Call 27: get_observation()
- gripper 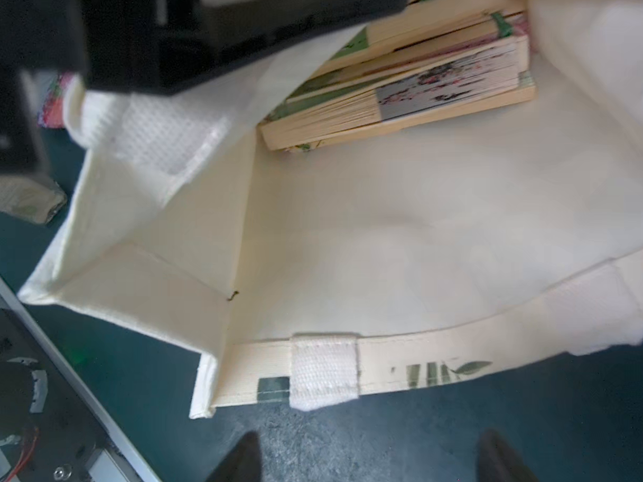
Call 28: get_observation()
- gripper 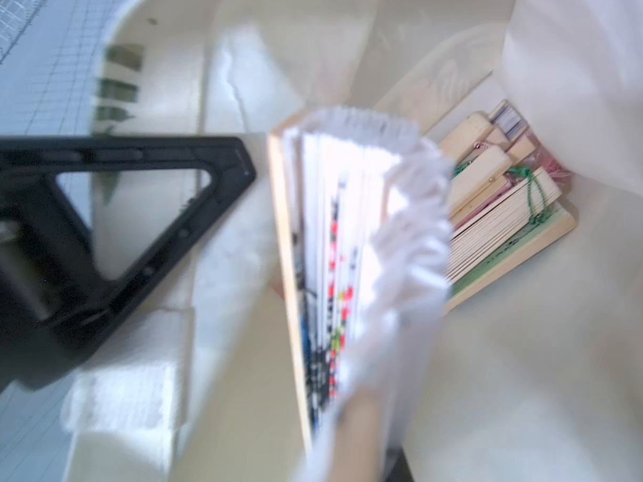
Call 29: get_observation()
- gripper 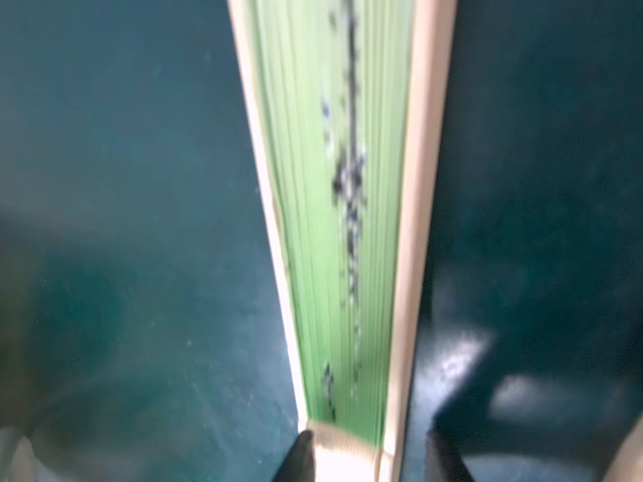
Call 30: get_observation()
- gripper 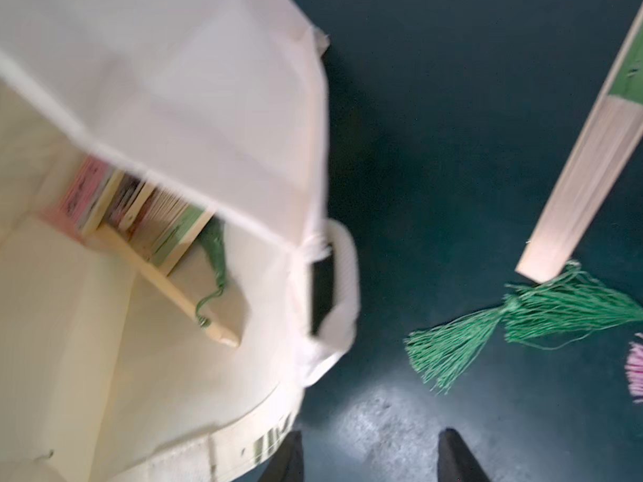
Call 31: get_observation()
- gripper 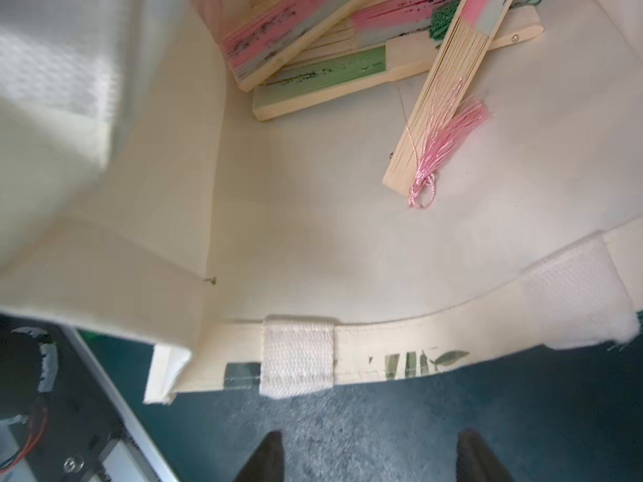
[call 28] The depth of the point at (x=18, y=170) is 0.11 metres.
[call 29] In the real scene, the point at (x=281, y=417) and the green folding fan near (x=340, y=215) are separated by 0.08 metres, point to point.
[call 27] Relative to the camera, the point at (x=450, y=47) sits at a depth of 0.25 metres.
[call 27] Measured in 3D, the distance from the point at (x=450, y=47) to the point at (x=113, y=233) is 0.24 metres.
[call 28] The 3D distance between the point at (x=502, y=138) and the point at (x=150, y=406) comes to 0.25 metres.
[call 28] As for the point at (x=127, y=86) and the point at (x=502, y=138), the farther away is the point at (x=502, y=138).
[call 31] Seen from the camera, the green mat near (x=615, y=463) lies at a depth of 0.18 metres.
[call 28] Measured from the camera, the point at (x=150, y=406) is 0.14 metres away.
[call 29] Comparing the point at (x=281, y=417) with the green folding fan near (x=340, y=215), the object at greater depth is the point at (x=281, y=417).
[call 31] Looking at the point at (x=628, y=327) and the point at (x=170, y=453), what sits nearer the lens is the point at (x=628, y=327).
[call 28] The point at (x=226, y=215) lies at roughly 0.14 metres from the camera.
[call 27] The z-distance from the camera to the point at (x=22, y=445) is 0.33 metres.
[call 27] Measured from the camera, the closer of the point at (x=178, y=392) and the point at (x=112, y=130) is the point at (x=112, y=130).
